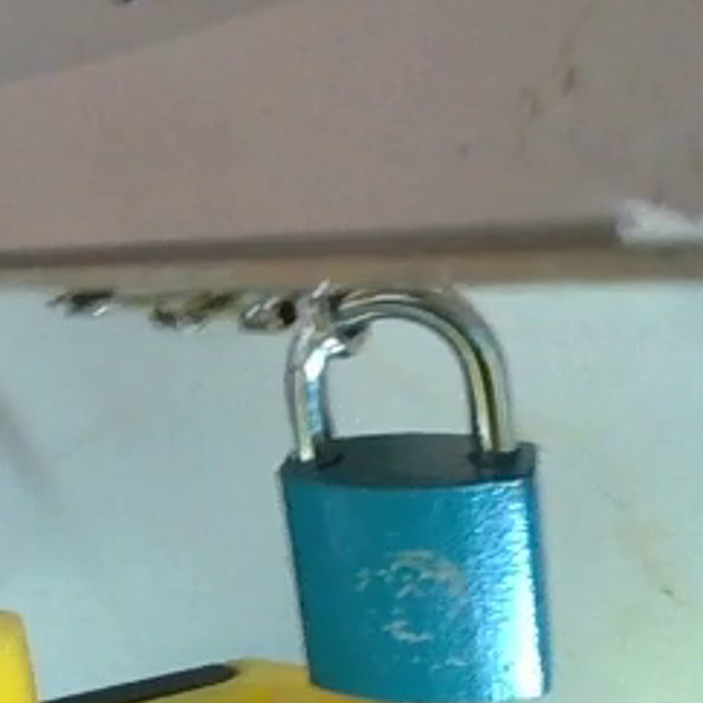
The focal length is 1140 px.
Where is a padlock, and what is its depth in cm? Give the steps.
Position in the image: (412, 527)
Opposite edges: (288, 507), (537, 491)
Span in pixels = sqrt((537 - 288)^2 + (507 - 491)^2) = 250 px
Real span: about 2.3 cm
Distance from the camera = focal length * real span / span in pixels = 1140 * 2.3 / 250 = 10.5 cm
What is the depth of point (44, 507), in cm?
24.0
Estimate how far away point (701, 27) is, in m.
0.06
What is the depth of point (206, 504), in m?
0.21
